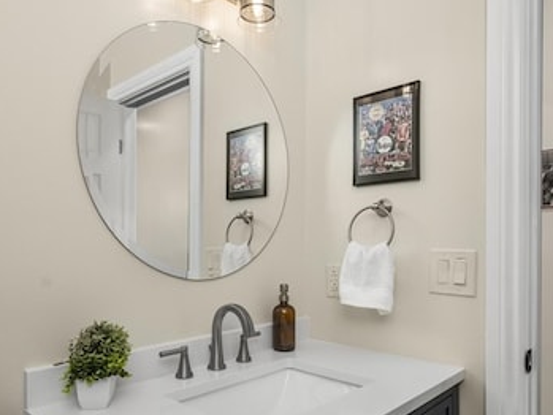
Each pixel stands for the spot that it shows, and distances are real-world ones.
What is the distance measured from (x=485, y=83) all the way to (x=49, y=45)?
1.08 meters

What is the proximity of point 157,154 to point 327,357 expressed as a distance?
77cm

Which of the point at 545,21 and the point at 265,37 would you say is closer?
the point at 265,37

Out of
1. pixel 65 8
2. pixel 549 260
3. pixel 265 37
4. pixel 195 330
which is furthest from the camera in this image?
pixel 549 260

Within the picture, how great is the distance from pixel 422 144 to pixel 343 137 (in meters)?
0.28

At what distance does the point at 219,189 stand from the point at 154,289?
1.17 ft

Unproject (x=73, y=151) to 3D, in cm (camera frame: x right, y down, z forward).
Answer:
(-46, -12, 103)

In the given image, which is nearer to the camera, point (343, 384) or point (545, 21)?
point (343, 384)

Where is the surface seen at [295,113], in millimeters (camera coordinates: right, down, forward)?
(67, -325, 1609)

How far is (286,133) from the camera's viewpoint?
157cm

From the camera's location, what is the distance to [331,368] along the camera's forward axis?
3.97 feet

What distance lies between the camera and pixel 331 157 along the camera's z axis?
155 centimetres

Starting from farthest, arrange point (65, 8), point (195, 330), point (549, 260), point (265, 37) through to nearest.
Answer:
point (549, 260), point (265, 37), point (195, 330), point (65, 8)

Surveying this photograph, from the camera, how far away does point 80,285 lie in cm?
101

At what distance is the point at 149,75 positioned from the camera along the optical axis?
1.19 m

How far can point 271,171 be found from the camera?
1.49m

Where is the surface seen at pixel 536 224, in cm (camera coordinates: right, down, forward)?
(70, 5, 121)

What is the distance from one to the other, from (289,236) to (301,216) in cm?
10

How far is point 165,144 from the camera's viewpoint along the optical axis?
4.00 feet

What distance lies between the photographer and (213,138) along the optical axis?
134cm

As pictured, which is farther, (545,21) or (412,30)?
(545,21)

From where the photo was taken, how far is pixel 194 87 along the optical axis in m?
1.30

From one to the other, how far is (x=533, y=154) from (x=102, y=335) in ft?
3.87
